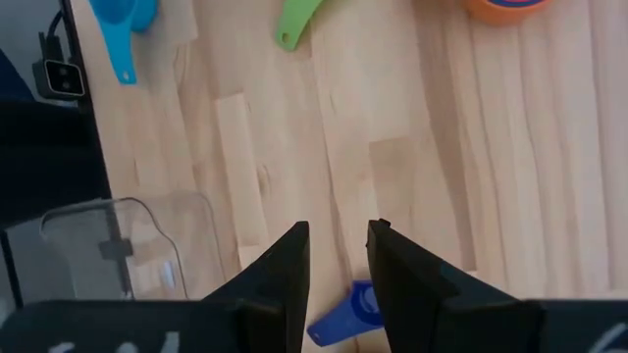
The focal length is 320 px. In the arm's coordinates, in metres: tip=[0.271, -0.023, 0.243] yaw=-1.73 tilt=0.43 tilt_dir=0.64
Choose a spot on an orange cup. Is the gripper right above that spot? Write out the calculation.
Orange cup: pixel (496, 15)
Spot straight below the gripper: (392, 181)
Error right in the image ≈ 0.090 m
Error up in the image ≈ 0.154 m
Image right, in the arm's axes = (cos(yaw), sin(yaw)) = (cos(-1.73), sin(-1.73)) = (-0.159, -0.987)
Image up, in the arm's axes = (-sin(yaw), cos(yaw)) = (0.987, -0.159)
Move = error right · image right + error up · image up = 0.090 · (-0.159, -0.987) + 0.154 · (0.987, -0.159) = (0.138, -0.113) m
New position = tip + move = (0.271, -0.023) + (0.138, -0.113) = (0.409, -0.136) m
Distance to move = √(0.138² + (-0.113)²) = 0.178 m
Lined up (within 0.02 m)? 0.178 ≥ 0.02, so no
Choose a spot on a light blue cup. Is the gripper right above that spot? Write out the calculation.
Light blue cup: pixel (125, 16)
Spot straight below the gripper: (392, 181)
Error right in the image ≈ -0.308 m
Error up in the image ≈ 0.193 m
Image right, in the arm's axes = (cos(yaw), sin(yaw)) = (cos(-1.73), sin(-1.73)) = (-0.159, -0.987)
Image up, in the arm's axes = (-sin(yaw), cos(yaw)) = (0.987, -0.159)
Move = error right · image right + error up · image up = -0.308 · (-0.159, -0.987) + 0.193 · (0.987, -0.159) = (0.239, 0.273) m
New position = tip + move = (0.271, -0.023) + (0.239, 0.273) = (0.510, 0.250) m
Distance to move = √(0.239² + 0.273²) = 0.363 m
Lined up (within 0.02 m)? 0.363 ≥ 0.02, so no
